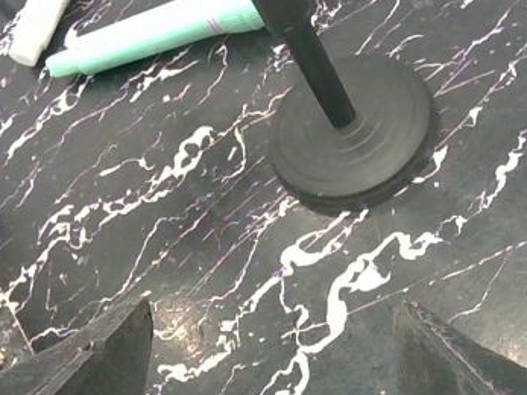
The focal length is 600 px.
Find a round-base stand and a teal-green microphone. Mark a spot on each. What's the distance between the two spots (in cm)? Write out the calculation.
Round-base stand: pixel (351, 167), depth ≈ 35.5 cm
Teal-green microphone: pixel (219, 8), depth ≈ 43.9 cm
Gap across the image ≈ 15.4 cm
Depth gap = 43.9 - 35.5 = 8.4 cm
Total distance = √(gap across the image² + depth gap²) = √(15.4² + 8.4²) = 17.5 cm
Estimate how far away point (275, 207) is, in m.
0.388
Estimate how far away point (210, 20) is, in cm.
44.7
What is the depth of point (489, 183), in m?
0.335
